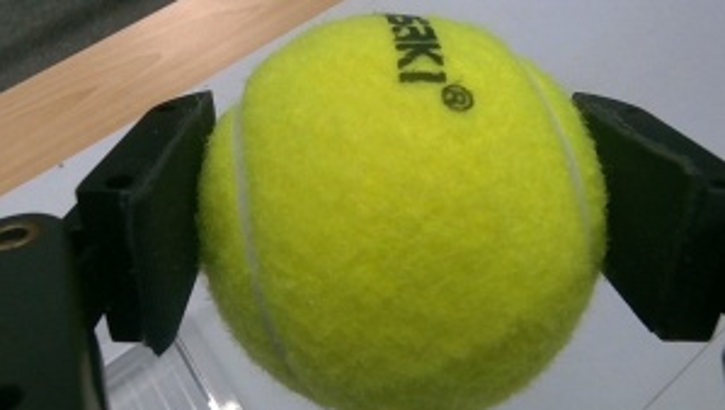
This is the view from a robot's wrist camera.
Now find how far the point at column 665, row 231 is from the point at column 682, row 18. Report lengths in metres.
0.350

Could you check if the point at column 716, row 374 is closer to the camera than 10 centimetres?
no

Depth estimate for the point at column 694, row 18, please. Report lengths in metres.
0.354

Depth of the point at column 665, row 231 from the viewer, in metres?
0.080

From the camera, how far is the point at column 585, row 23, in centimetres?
35.2

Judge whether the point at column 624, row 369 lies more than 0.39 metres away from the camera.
no

